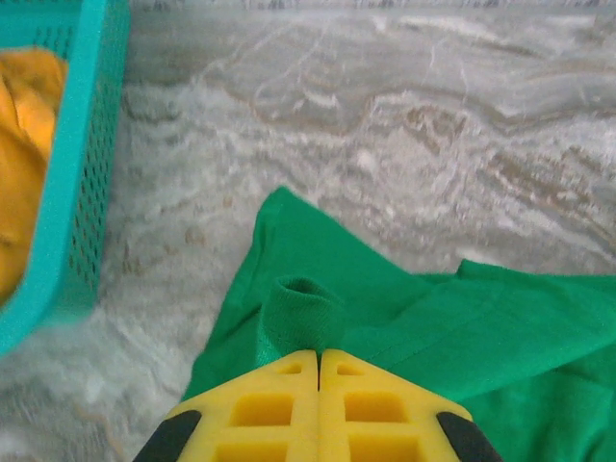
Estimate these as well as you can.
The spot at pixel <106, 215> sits 25.8 centimetres from the camera.
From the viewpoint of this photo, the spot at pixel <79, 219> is 20.2 centimetres away.
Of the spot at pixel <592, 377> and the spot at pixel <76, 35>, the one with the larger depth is the spot at pixel <592, 377>.
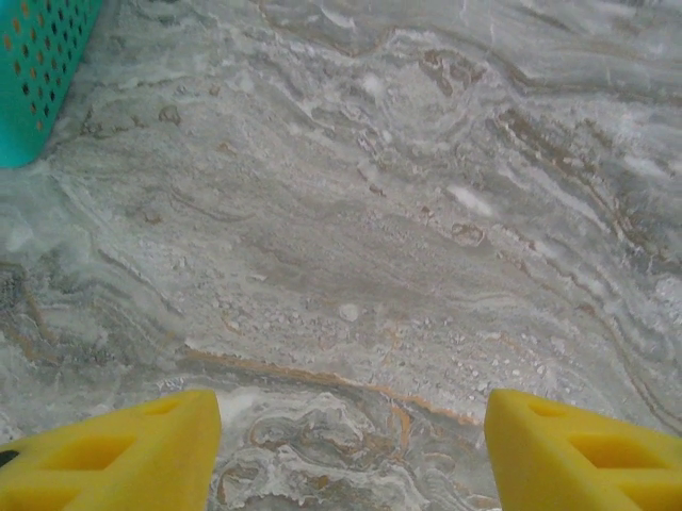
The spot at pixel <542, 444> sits 6.7 centimetres from the camera.
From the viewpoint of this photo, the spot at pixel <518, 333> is 24.2 centimetres away.
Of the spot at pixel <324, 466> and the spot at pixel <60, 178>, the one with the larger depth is the spot at pixel <60, 178>.
